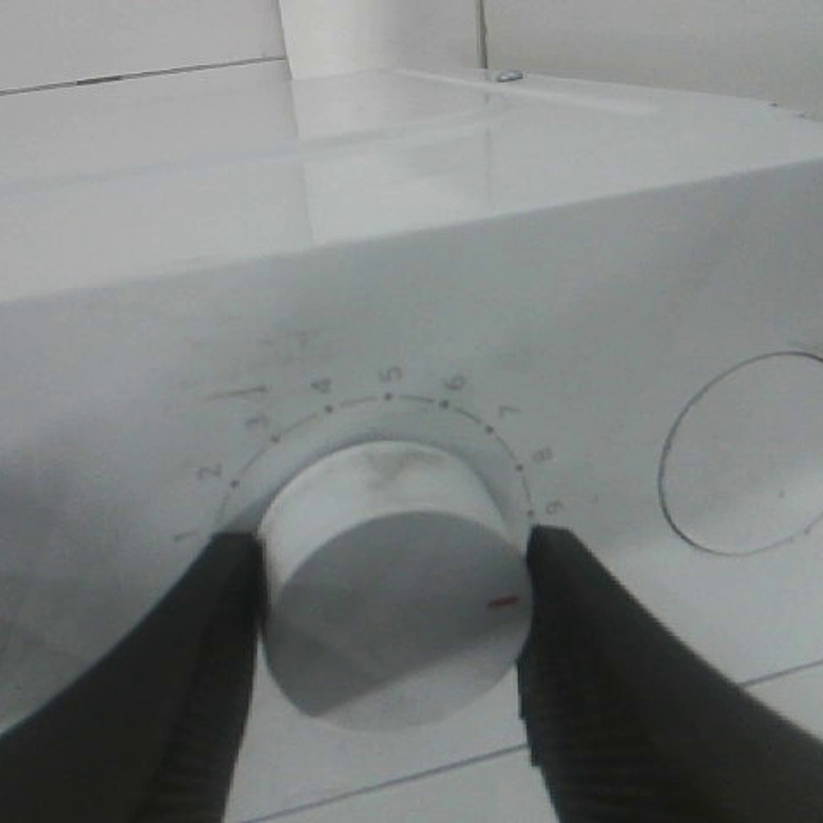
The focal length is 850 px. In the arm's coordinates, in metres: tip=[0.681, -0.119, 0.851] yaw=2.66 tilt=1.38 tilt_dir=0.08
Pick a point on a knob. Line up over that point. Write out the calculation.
Knob: pixel (400, 590)
Spot straight below the gripper: (381, 603)
Gap right in the image ≈ 0.005 m
Gap up in the image ≈ 0.013 m
Image right, in the arm's axes = (cos(yaw), sin(yaw)) = (cos(2.66), sin(2.66)) = (-0.886, 0.463)
Image up, in the arm's axes = (-sin(yaw), cos(yaw)) = (-0.463, -0.886)
Move = gap right × image right + gap up × image up = 0.005 × (-0.886, 0.463) + 0.013 × (-0.463, -0.886) = (-0.010, -0.009) m
New position = tip + move = (0.681, -0.119) + (-0.010, -0.009) = (0.671, -0.128) m
Length of the move = √((-0.010)² + (-0.009)²) = 0.013 m
Lined up before the move (within 0.02 m)? 0.013 < 0.02, so yes
